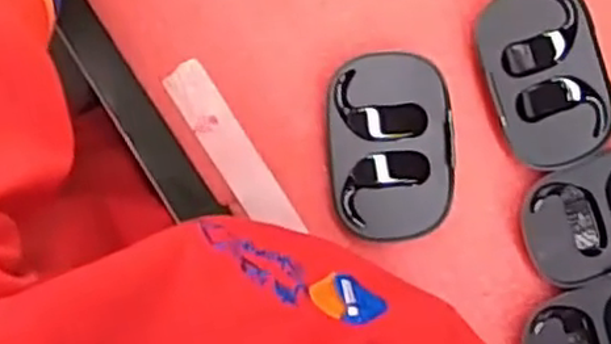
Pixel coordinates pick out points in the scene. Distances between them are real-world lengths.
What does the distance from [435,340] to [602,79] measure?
0.565ft

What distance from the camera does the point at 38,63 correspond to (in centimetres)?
22.5

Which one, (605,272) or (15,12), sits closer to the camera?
(15,12)

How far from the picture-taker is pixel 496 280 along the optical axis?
1.406 feet

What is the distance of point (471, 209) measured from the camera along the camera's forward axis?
1.400ft

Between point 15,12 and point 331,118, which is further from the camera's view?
point 331,118

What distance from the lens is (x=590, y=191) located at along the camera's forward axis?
0.415 metres

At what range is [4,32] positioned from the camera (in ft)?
0.702

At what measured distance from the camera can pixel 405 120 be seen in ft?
1.332

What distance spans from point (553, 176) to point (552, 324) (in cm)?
7.5

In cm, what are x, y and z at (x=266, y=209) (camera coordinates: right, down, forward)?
(-1.8, 1.8, 42.0)

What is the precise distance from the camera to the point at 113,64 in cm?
41.6

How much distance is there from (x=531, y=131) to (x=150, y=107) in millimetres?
179

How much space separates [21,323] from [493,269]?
0.969 feet

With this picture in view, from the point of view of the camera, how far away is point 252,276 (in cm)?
27.1

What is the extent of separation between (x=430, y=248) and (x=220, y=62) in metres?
0.135

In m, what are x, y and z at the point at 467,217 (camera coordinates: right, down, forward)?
(0.080, 0.023, 0.427)

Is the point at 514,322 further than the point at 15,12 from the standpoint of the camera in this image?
Yes

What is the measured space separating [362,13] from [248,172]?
9.2cm

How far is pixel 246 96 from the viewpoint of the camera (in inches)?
16.34

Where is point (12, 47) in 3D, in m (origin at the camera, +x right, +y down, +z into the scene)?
(-0.068, -0.029, 0.216)
